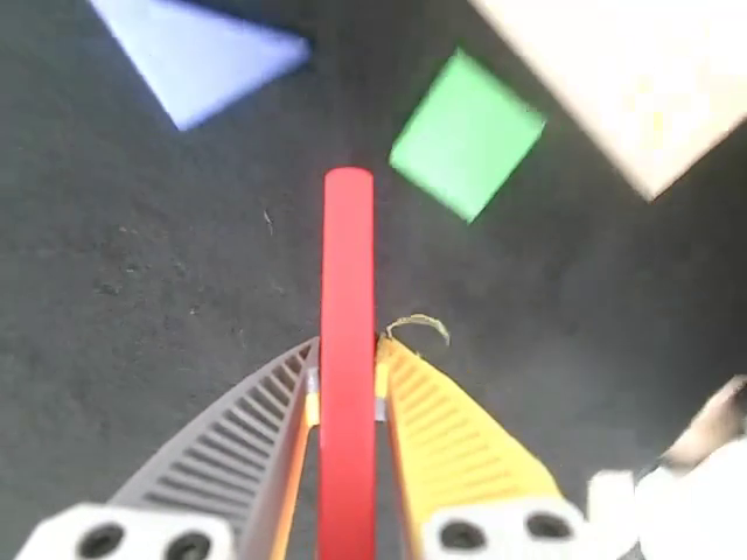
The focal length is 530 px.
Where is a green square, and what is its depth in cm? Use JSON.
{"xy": [468, 134], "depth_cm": 16.4}
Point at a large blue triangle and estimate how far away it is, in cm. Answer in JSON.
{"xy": [201, 58], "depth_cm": 15.6}
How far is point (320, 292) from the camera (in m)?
0.197
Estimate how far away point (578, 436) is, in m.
0.231
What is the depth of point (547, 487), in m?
0.083
